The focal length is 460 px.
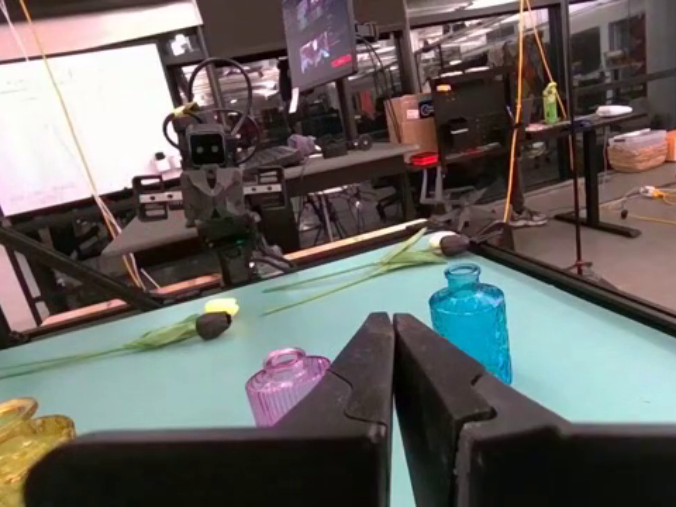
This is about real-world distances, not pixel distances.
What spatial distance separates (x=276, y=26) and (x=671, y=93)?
387.0 centimetres

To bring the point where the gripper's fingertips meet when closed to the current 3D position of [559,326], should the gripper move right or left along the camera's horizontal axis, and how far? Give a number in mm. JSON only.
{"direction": "right", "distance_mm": 214}

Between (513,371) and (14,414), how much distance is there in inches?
15.45

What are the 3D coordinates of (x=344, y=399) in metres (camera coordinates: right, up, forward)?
(0.001, -0.021, 0.065)

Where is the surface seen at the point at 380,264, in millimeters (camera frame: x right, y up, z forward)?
(70, -17, 732)

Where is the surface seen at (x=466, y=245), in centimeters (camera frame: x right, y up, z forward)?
(20.5, 1.2, 71.8)

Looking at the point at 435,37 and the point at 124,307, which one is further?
the point at 435,37

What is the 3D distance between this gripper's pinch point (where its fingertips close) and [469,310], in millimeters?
273

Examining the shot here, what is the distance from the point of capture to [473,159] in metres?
2.50

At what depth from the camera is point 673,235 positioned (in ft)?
8.91

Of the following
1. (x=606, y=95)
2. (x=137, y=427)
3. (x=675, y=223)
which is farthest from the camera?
(x=606, y=95)

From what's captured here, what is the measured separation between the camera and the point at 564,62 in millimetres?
3662

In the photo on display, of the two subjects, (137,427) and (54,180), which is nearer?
(137,427)

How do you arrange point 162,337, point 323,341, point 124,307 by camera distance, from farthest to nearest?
point 124,307
point 162,337
point 323,341

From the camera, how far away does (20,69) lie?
9.184 ft

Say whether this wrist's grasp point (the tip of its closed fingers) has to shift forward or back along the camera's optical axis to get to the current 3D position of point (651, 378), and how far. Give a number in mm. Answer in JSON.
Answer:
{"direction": "forward", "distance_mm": 248}

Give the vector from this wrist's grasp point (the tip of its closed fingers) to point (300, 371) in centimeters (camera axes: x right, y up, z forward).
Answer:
(-4.2, -7.0, 23.6)

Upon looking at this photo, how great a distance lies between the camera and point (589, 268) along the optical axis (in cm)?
251.8

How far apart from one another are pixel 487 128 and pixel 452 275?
2.23 metres

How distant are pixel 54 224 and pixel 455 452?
3.57 m

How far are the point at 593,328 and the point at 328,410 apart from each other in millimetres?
460

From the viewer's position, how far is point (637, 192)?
3563 millimetres

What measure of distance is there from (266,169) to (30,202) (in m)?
3.03

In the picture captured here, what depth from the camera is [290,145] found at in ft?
4.56

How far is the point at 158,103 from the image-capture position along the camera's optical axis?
3.05 m

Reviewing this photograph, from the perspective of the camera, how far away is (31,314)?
3.17m
